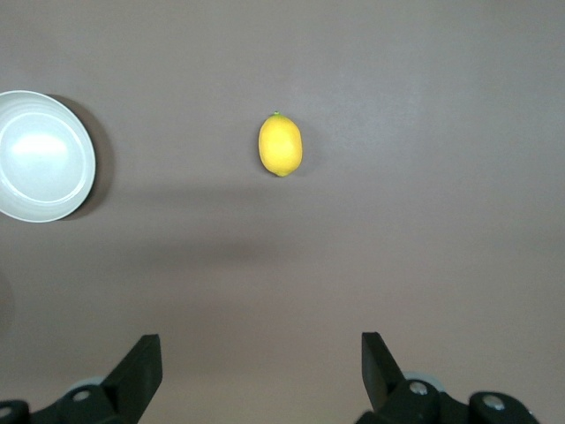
- Could you tell me the width of the lemon?
- 6.1 centimeters
- How long do you think the lemon is?
- 8.9 centimeters
